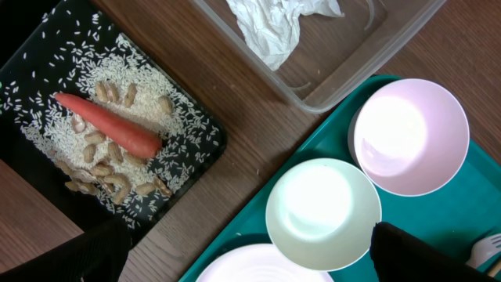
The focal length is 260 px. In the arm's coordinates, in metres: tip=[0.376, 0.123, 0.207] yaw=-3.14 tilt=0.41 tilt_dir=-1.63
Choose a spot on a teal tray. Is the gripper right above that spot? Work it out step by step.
Teal tray: pixel (451, 216)
Going straight down, the gripper lands at: (245, 161)
Gap right in the picture ≈ 0.251 m
Gap up in the picture ≈ -0.065 m
Picture right, in the arm's axes = (cos(yaw), sin(yaw)) = (cos(-3.14), sin(-3.14)) = (-1.000, -0.002)
Picture up, in the arm's axes = (-sin(yaw), cos(yaw)) = (0.002, -1.000)
Move = gap right × picture right + gap up × picture up = 0.251 × (-1.000, -0.002) + (-0.065) × (0.002, -1.000) = (-0.251, 0.064) m
New position = tip + move = (0.376, 0.123) + (-0.251, 0.064) = (0.125, 0.187) m
Distance to move = √((-0.251)² + 0.064²) = 0.259 m
Lined up (within 0.02 m)? 0.259 ≥ 0.02, so no
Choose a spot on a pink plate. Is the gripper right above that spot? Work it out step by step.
Pink plate: pixel (254, 263)
Going straight down, the gripper lands at: (245, 161)
Gap right in the picture ≈ 0.011 m
Gap up in the picture ≈ -0.123 m
Picture right, in the arm's axes = (cos(yaw), sin(yaw)) = (cos(-3.14), sin(-3.14)) = (-1.000, -0.002)
Picture up, in the arm's axes = (-sin(yaw), cos(yaw)) = (0.002, -1.000)
Move = gap right × picture right + gap up × picture up = 0.011 × (-1.000, -0.002) + (-0.123) × (0.002, -1.000) = (-0.011, 0.123) m
New position = tip + move = (0.376, 0.123) + (-0.011, 0.123) = (0.365, 0.246) m
Distance to move = √((-0.011)² + 0.123²) = 0.123 m
Lined up (within 0.02 m)? 0.123 ≥ 0.02, so no
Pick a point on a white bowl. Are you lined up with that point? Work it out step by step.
White bowl: pixel (324, 203)
Going straight down, the gripper lands at: (245, 161)
Gap right in the picture ≈ 0.091 m
Gap up in the picture ≈ -0.047 m
Picture right, in the arm's axes = (cos(yaw), sin(yaw)) = (cos(-3.14), sin(-3.14)) = (-1.000, -0.002)
Picture up, in the arm's axes = (-sin(yaw), cos(yaw)) = (0.002, -1.000)
Move = gap right × picture right + gap up × picture up = 0.091 × (-1.000, -0.002) + (-0.047) × (0.002, -1.000) = (-0.091, 0.047) m
New position = tip + move = (0.376, 0.123) + (-0.091, 0.047) = (0.285, 0.170) m
Distance to move = √((-0.091)² + 0.047²) = 0.102 m
Lined up (within 0.02 m)? 0.102 ≥ 0.02, so no
